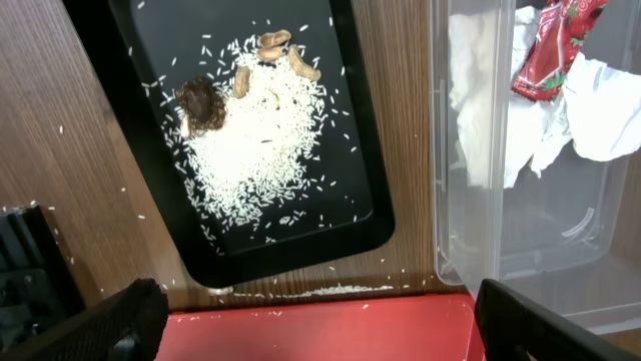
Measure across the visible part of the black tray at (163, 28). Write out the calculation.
Real size ≈ 19.7 cm
Edge pixels: (130, 146), (369, 96)
Size in pixels = √((369 - 130)² + (146 - 96)²) = 244 px
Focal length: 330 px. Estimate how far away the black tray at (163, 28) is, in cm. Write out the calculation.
Distance = focal length × real size / size in pixels = 330 × 19.7 / 244 = 26.6 cm
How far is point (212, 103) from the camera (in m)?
0.277
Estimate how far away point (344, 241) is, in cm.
31.9
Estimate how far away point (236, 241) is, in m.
0.321
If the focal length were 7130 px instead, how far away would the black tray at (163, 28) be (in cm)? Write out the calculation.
Distance = focal length × real size / size in pixels = 7130 × 19.7 / 244 = 575.7 cm
